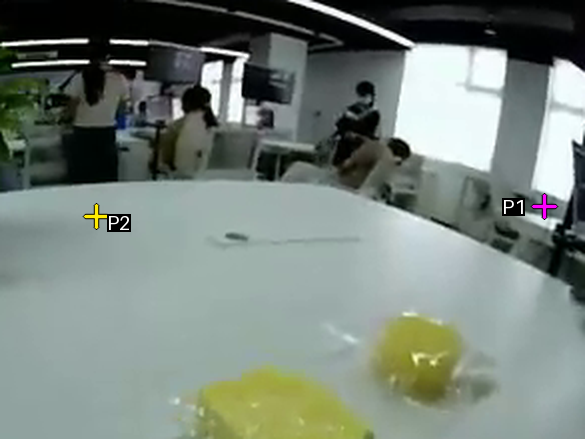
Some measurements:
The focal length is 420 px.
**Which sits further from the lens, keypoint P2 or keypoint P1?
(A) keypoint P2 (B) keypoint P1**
(B) keypoint P1

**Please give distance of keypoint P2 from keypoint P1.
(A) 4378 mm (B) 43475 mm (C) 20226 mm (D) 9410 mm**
(A) 4378 mm

